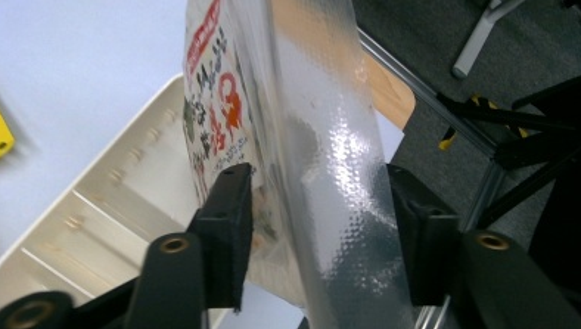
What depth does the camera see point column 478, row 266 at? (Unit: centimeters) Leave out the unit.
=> 6.2
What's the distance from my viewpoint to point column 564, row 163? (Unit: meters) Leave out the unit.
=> 1.063
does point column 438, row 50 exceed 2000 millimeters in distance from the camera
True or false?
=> False
